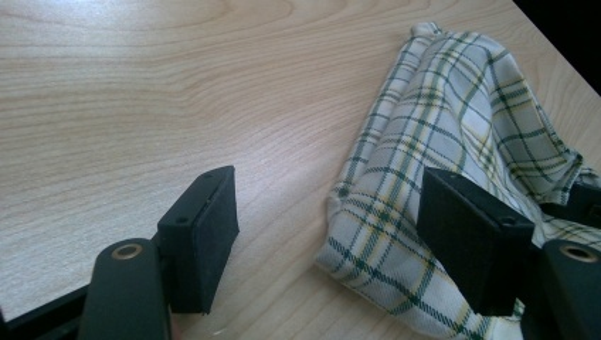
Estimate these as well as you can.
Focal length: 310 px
[request] What is the distance between the camera and pixel (226,140)? Give it in millimetres.
[reply] The depth is 120 mm.
[request] Tell me the distance from the camera to pixel (584,118). Give it in millimetres.
[reply] That's 316 mm.
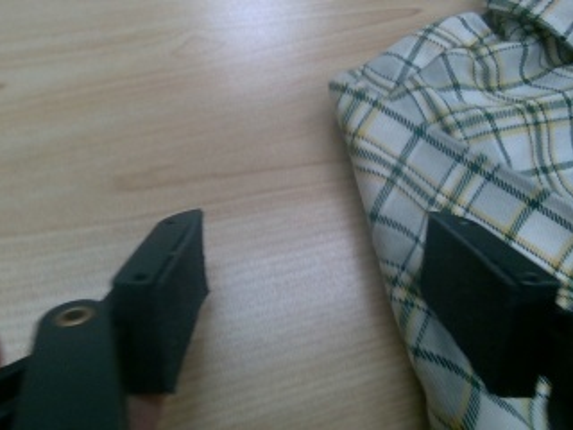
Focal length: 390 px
[request] What is the distance between the camera and the sleeve cloth at pixel (475,180)? Give it in millimetres.
[reply] The depth is 122 mm.
[request] Tell me the distance from the camera to pixel (115,332). Give it in millimetres.
[reply] That's 63 mm.
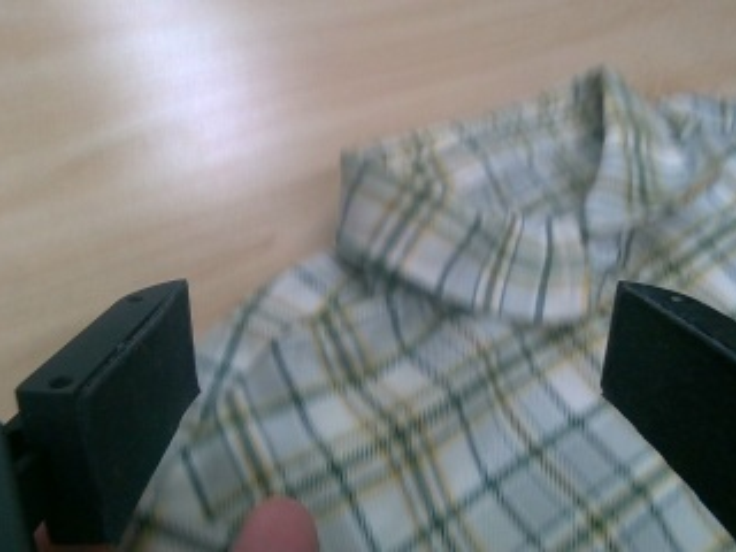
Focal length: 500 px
[request] What is the distance between the camera and the collar at pixel (509,231)? Give it in millimetres.
[reply] The depth is 151 mm.
[request] Tell me the distance from the camera to pixel (198,265). Give it in millimetres.
[reply] That's 151 mm.
